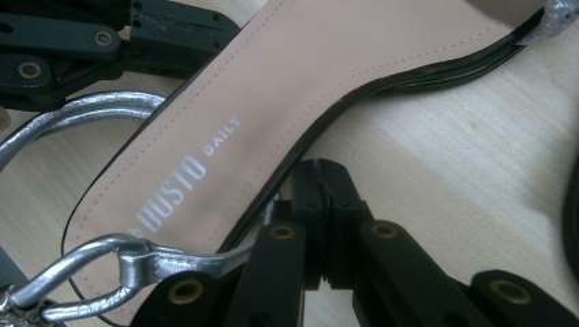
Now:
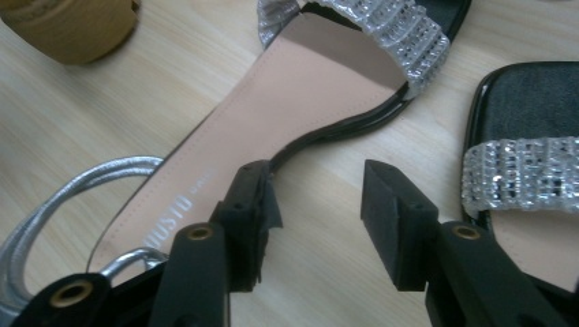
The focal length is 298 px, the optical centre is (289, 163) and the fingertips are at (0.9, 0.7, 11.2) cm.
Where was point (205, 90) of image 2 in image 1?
[225, 3]
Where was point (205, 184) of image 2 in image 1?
[225, 143]
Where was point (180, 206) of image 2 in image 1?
[190, 172]
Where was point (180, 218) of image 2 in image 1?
[190, 190]
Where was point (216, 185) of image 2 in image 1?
[241, 148]
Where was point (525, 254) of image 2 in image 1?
out of view
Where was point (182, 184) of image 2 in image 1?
[192, 140]
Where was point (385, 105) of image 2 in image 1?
[491, 50]
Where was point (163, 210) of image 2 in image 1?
[165, 175]
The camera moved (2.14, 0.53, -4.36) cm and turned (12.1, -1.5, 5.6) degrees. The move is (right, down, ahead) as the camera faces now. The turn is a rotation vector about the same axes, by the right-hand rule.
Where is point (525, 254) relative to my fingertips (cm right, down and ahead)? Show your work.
Match in image 1: out of view, so can't triangulate
Estimated depth ≈ 12.3 cm
Right of the camera ≈ 9.9 cm
Down from the camera ≈ 3.8 cm
Offset = (right, down, depth) − fingertips = (9.9, 3.8, 12.3) − (0.9, 0.7, 11.2) = (9.0, 3.1, 1.1) cm
Would closing now pinch that exact spot? no
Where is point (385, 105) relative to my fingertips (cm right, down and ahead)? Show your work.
Match in image 1: (491, 50)
Lens distortion: small
Corrected for the turn = (491, 50) rotated by (-12.1, 1.5, -5.6) degrees = (481, 98)
Disparity in x = 481 − 385 = 96 px
Pixels from centre = 481 − 289 = 192 px
Depth = (focal length × move right − pixels from centre × move ahead) / disparity = (298 × 2.14 − 192 × (-4.36)) / 96 = (637.72 − (-837.12)) / 96 = 1474.84 / 96 = 15.4 cm
Right of the camera = (x − centre x) × depth / focal length = (385 − 289) × 15.4 / 298 = 5.0 cm
Down from the camera = (y − centre y) × depth / focal length = (105 − 163) × 15.4 / 298 = -3.0 cm
Offset = (right, down, depth) − fingertips = (5.0, -3.0, 15.4) − (0.9, 0.7, 11.2) = (4.1, -3.7, 4.2) cm
Would closing now pinch that exact spot? no
